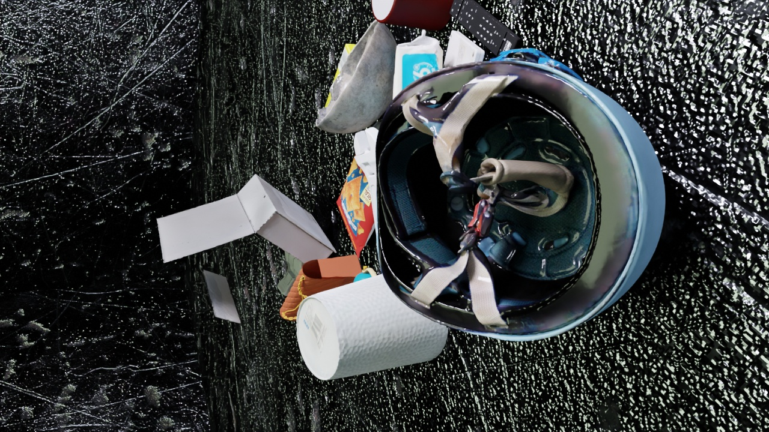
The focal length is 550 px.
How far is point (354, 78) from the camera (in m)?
0.77
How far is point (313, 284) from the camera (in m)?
0.97
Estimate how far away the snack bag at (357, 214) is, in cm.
91.1
